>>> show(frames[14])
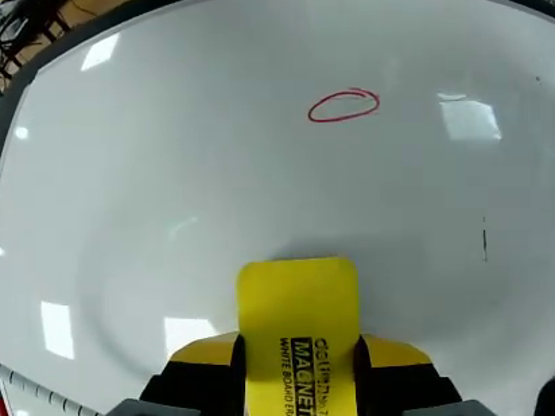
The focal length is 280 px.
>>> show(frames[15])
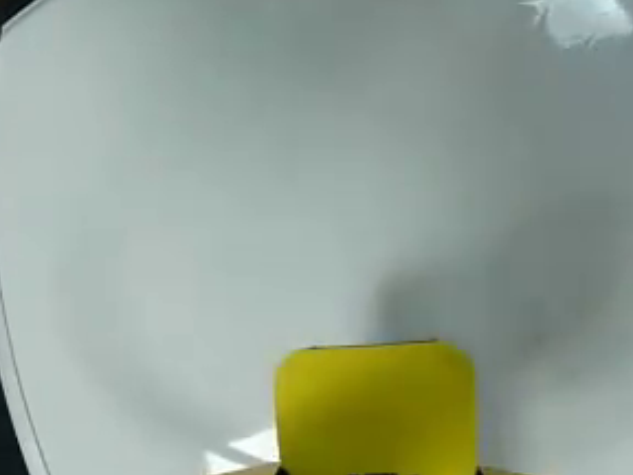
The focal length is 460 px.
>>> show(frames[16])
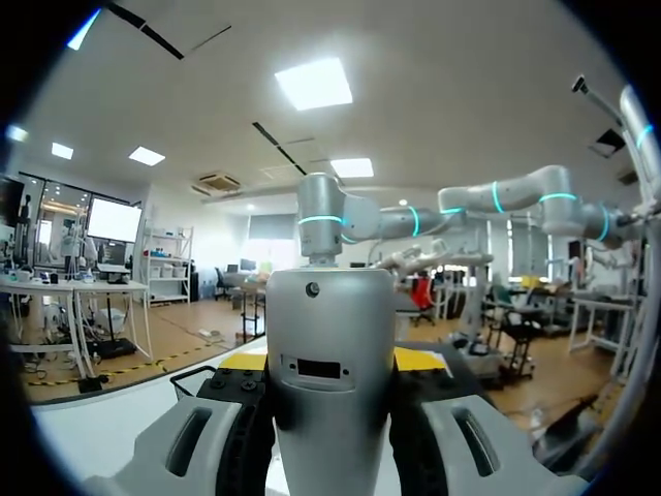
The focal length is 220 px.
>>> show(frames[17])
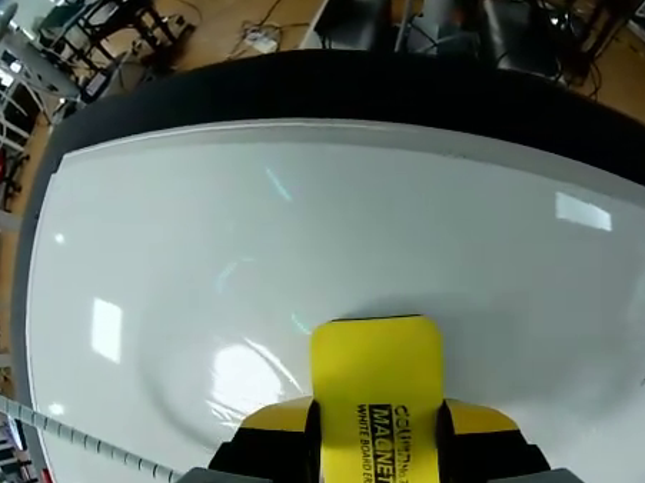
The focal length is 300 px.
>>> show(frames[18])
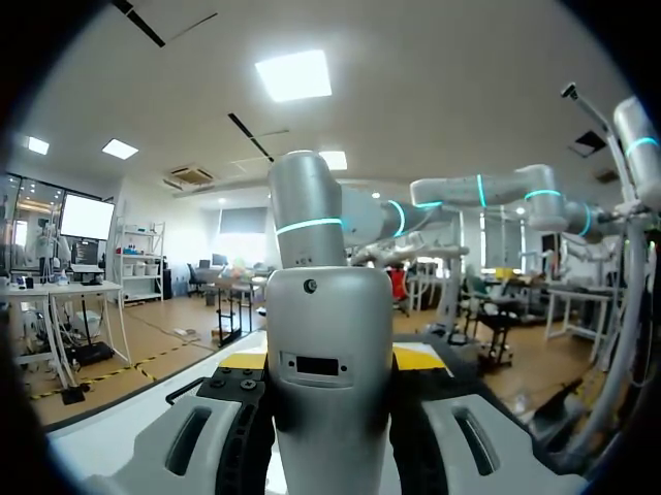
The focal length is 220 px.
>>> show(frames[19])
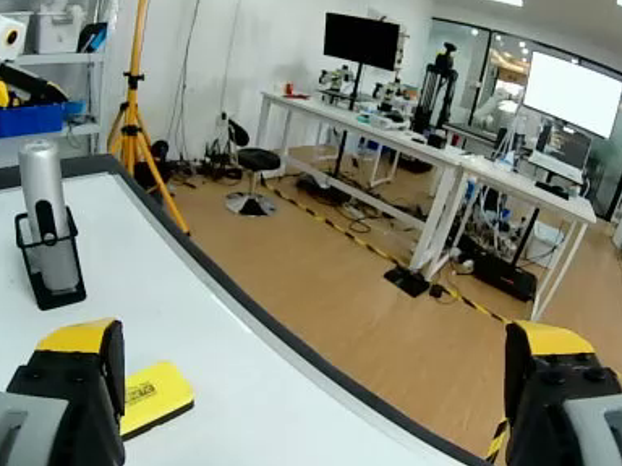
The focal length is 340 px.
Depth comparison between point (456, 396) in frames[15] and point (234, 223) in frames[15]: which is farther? Looking at point (456, 396) in frames[15] and point (234, 223) in frames[15], the one further back is point (234, 223) in frames[15].
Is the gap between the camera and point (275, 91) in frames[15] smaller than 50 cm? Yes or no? yes
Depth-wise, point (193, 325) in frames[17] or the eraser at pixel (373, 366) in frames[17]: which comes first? In the comparison between point (193, 325) in frames[17] and the eraser at pixel (373, 366) in frames[17], the closer to the camera is the eraser at pixel (373, 366) in frames[17].
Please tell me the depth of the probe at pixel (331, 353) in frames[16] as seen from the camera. The camera is separated from the probe at pixel (331, 353) in frames[16] by 6.8 cm.
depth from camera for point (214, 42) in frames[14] Point (214, 42) in frames[14] sits 18.6 cm from the camera.
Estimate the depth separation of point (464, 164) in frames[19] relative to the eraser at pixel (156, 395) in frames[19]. The depth gap between the eraser at pixel (156, 395) in frames[19] and the farther point (464, 164) in frames[19] is 134.7 cm.
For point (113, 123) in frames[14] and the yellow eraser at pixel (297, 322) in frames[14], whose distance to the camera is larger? For point (113, 123) in frames[14] versus the yellow eraser at pixel (297, 322) in frames[14], the deeper object is point (113, 123) in frames[14].
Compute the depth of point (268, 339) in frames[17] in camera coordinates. Looking through the camera, point (268, 339) in frames[17] is about 13.9 cm away.
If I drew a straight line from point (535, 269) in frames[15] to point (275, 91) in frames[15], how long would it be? The direct distance between point (535, 269) in frames[15] and point (275, 91) in frames[15] works out to 14.3 cm.
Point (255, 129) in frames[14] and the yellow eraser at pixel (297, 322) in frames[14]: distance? The actual distance between point (255, 129) in frames[14] and the yellow eraser at pixel (297, 322) in frames[14] is close to 10.8 cm.
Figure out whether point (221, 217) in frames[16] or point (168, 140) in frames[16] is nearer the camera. The nearer to the camera, of point (168, 140) in frames[16] and point (221, 217) in frames[16], is point (168, 140) in frames[16].
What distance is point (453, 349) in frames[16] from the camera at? Looking through the camera, point (453, 349) in frames[16] is about 63.0 cm away.
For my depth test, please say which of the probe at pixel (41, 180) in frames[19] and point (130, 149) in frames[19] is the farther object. Of the probe at pixel (41, 180) in frames[19] and point (130, 149) in frames[19], the one with the larger depth is point (130, 149) in frames[19].
